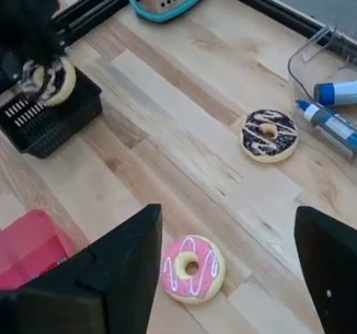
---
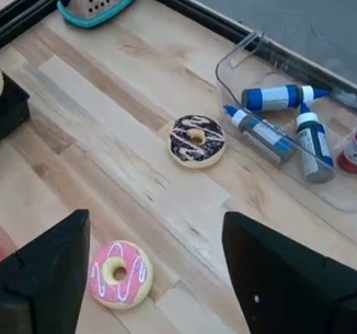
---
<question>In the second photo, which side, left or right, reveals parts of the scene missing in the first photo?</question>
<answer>Right</answer>
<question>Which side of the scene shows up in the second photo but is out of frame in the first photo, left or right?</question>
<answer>Right</answer>
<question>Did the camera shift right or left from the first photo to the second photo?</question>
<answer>Right</answer>
